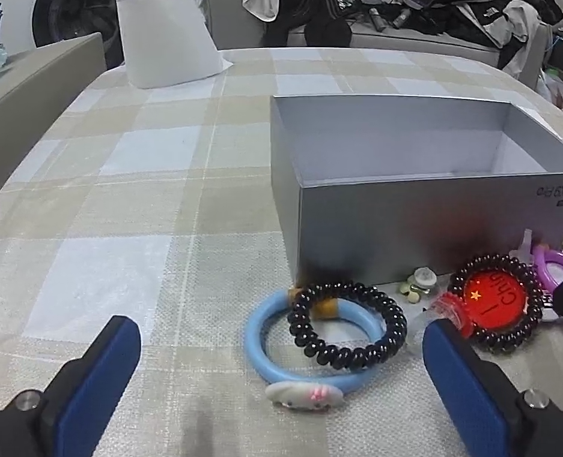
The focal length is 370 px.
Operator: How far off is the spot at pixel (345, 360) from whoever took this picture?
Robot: roughly 131 mm
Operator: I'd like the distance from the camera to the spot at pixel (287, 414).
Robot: roughly 132 mm
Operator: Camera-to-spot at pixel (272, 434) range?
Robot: roughly 125 mm
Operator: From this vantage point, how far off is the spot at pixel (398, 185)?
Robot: roughly 148 mm
